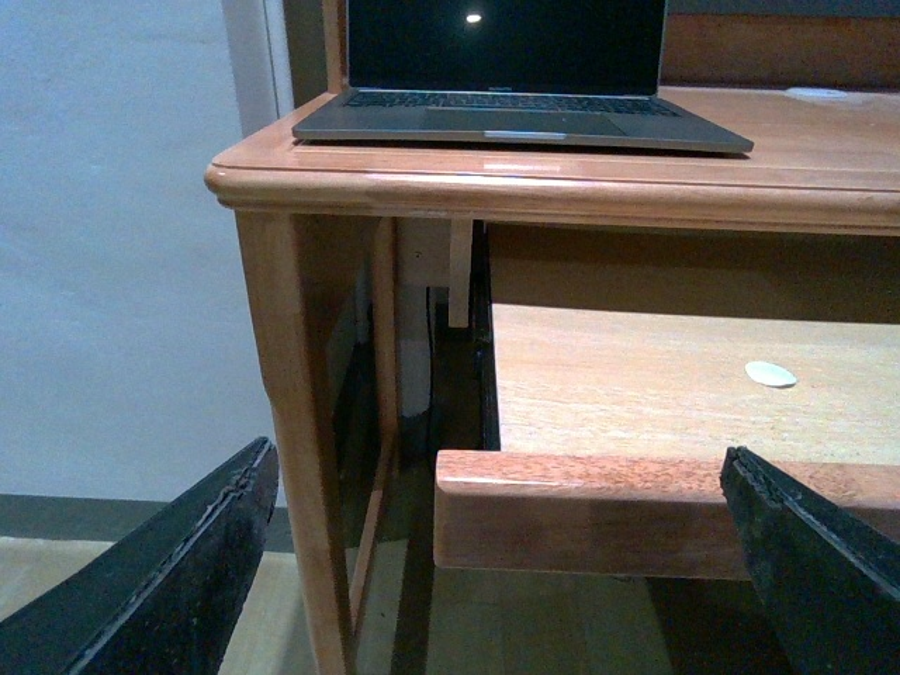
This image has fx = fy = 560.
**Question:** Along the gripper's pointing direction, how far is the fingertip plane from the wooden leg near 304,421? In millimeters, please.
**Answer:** Roughly 256 mm.

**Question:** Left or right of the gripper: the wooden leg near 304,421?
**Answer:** Going by the photo, left.

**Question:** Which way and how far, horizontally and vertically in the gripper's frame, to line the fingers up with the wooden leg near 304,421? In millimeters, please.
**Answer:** It's 116 mm left and 187 mm down in the gripper's frame.

